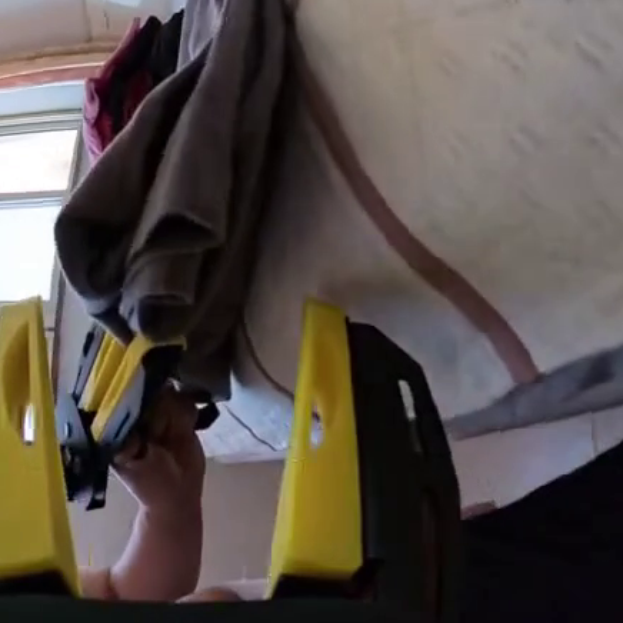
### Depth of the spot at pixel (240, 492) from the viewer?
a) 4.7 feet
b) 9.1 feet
a

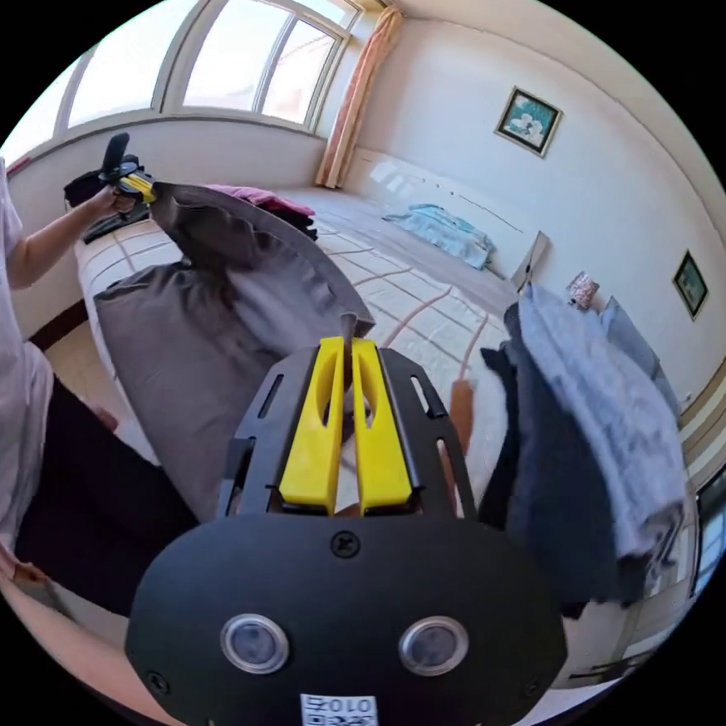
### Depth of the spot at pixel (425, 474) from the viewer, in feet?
0.2 feet

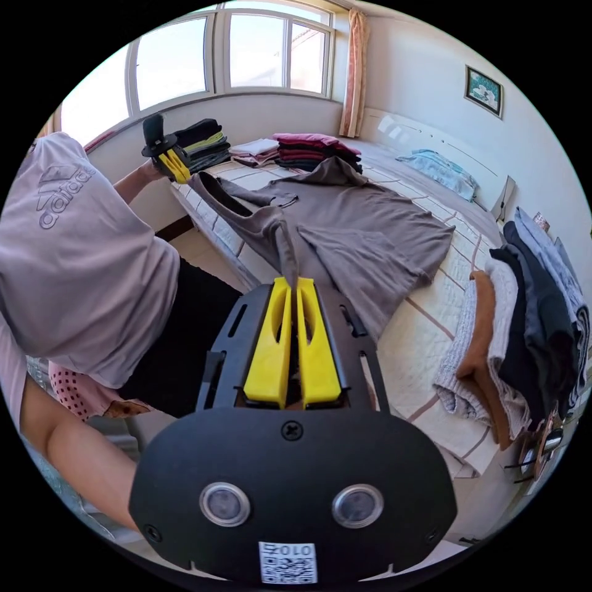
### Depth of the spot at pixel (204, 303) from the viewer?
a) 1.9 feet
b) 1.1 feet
b

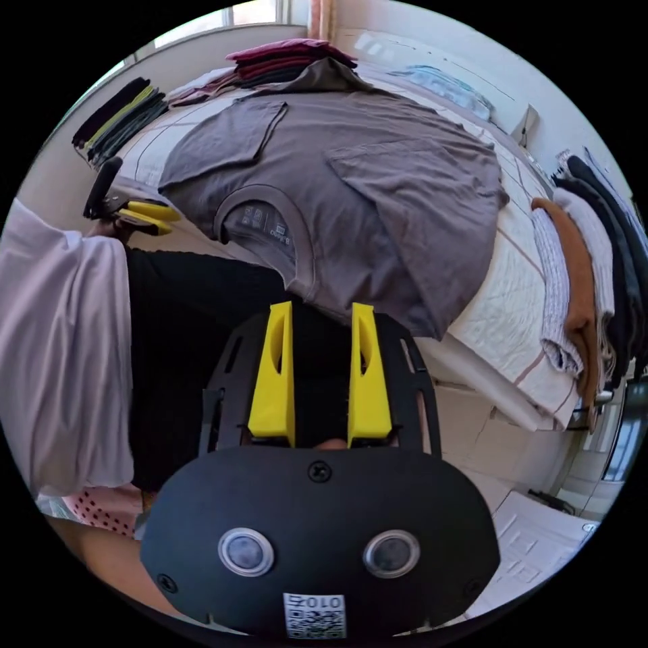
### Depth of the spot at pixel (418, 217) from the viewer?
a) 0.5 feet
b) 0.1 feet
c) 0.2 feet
a

